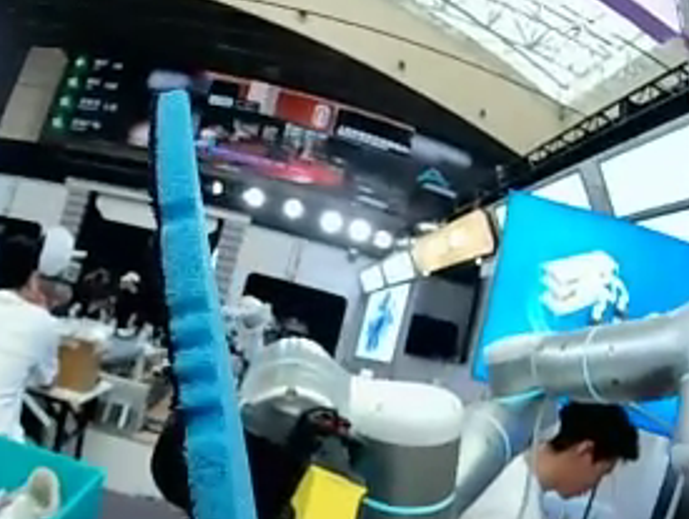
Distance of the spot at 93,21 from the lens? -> Depth: 5750 mm.
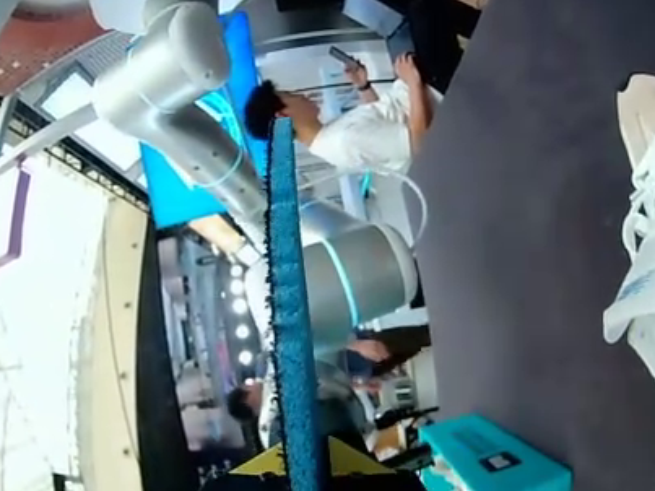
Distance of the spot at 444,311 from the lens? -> Depth: 825 mm.
